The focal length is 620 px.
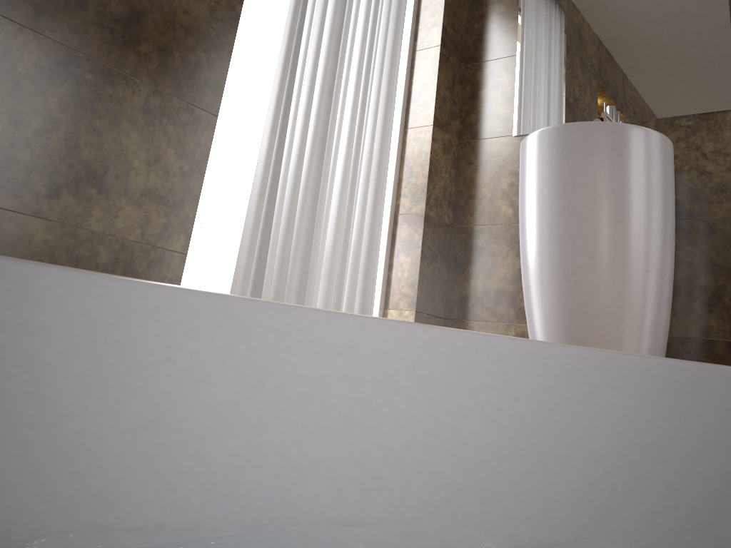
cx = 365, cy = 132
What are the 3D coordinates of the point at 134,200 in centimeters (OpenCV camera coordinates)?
(-52, 15, 138)

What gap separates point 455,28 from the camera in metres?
2.68

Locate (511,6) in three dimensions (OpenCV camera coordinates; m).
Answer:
(0.63, -0.54, 2.66)

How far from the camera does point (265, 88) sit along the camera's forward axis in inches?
116

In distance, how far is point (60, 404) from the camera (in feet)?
1.09

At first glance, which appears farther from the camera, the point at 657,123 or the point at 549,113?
the point at 549,113

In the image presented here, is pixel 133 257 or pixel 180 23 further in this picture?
pixel 180 23

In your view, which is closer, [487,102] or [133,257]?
[133,257]

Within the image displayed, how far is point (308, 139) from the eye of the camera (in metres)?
1.79

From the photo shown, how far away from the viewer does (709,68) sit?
6.74ft

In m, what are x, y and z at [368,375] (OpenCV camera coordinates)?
(0.00, 0.17, 0.43)

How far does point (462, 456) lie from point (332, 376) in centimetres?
10

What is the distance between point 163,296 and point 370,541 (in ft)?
0.64

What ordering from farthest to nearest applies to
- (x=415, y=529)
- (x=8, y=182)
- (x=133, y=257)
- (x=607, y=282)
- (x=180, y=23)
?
(x=607, y=282), (x=180, y=23), (x=133, y=257), (x=8, y=182), (x=415, y=529)

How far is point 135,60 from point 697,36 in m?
1.82

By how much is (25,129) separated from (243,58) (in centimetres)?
191

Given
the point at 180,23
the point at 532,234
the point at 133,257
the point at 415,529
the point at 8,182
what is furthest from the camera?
the point at 532,234

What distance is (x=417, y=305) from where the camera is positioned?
7.25ft

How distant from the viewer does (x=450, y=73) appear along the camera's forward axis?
260cm

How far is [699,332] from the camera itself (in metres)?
1.82

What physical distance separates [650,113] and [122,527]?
2140 millimetres

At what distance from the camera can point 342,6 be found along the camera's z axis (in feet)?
6.55

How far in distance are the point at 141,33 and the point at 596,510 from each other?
133 centimetres
